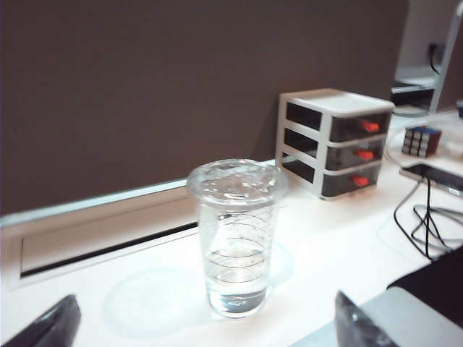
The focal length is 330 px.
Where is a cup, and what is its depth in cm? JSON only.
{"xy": [236, 191], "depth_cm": 28.4}
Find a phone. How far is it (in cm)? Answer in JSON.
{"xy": [445, 181], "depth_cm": 62.0}
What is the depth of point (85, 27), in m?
0.43
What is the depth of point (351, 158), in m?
0.55
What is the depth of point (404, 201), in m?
0.57
